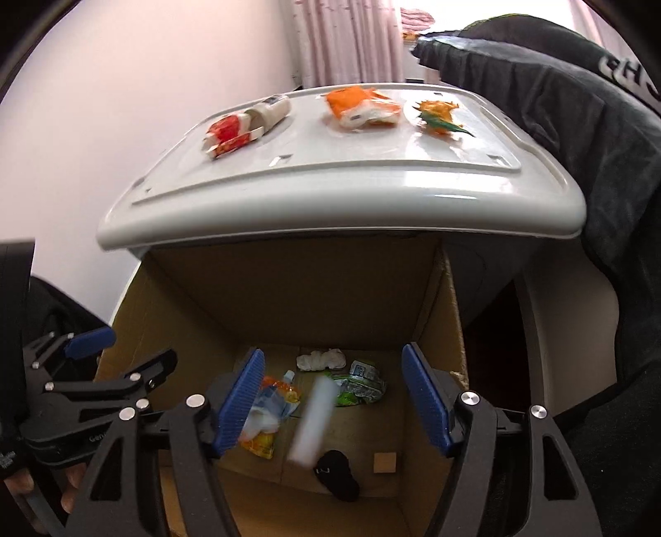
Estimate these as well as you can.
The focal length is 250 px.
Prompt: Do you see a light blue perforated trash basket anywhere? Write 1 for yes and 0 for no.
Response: 0

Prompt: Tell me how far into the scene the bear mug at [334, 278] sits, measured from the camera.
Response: I don't see a bear mug.

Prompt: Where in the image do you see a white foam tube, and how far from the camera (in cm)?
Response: [312, 421], 39.6 centimetres

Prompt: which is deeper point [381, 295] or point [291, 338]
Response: point [291, 338]

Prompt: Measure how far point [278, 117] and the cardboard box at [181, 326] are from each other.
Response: 35.5 centimetres

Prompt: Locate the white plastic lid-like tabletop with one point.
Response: [351, 193]

